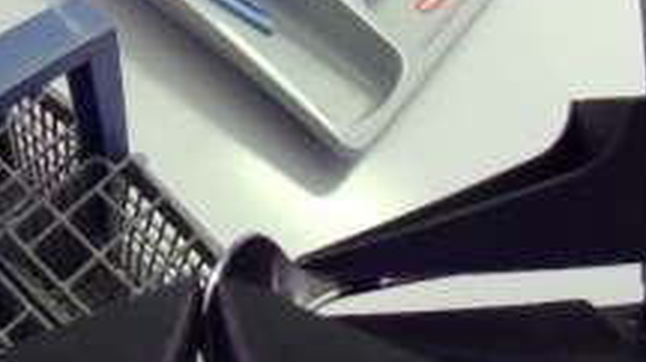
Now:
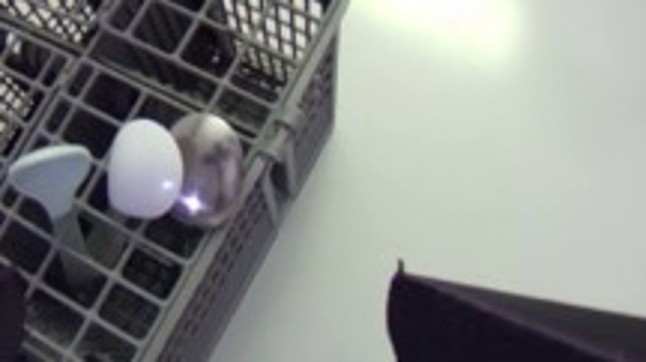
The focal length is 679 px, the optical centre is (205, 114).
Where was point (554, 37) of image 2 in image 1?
hidden
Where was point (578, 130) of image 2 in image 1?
out of view
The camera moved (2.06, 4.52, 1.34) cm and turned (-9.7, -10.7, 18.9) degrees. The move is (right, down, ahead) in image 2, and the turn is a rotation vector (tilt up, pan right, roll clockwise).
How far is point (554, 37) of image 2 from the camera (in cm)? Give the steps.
In image 1: hidden, so can't triangulate
Depth by eye ~ 33.3 cm
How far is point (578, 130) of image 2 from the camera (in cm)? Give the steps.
In image 1: out of view, so can't triangulate
Depth by eye ~ 31.2 cm
